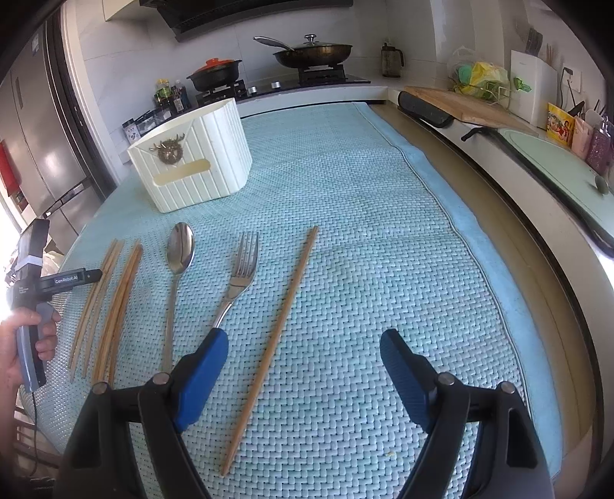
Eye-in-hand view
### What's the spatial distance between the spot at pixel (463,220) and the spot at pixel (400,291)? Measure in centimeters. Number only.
13.0

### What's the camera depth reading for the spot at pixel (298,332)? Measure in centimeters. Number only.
17.0

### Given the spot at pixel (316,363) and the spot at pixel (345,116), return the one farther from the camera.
spot at pixel (345,116)

